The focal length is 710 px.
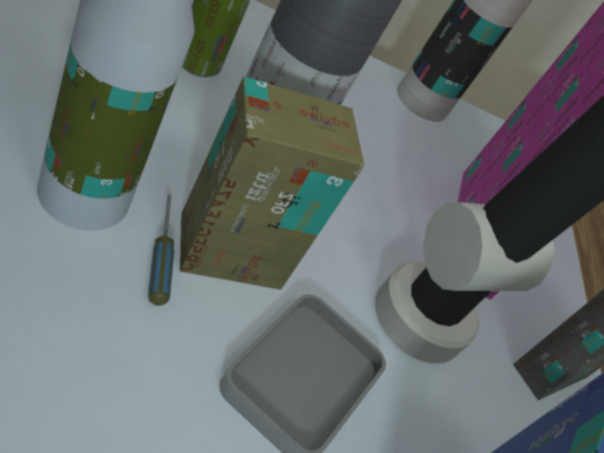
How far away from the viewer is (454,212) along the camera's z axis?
1.872ft

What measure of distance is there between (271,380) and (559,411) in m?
0.213

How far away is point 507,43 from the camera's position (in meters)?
1.082

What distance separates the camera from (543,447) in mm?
428

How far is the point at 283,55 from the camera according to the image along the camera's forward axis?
0.582m

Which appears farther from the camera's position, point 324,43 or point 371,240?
point 371,240

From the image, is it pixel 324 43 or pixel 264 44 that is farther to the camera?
pixel 264 44

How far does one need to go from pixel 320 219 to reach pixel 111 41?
204 mm

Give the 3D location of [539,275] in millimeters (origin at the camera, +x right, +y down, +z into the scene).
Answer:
(194, 40, 580)

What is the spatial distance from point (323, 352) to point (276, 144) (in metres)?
0.194

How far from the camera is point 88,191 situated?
1.778ft

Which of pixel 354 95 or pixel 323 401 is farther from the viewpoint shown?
pixel 354 95

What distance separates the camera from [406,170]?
0.818 m

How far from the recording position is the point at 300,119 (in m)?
0.517

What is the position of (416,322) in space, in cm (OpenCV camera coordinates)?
(9.9, 8.3, 61.4)

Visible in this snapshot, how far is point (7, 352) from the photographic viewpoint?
48.3 cm

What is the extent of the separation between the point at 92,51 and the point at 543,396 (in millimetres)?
492
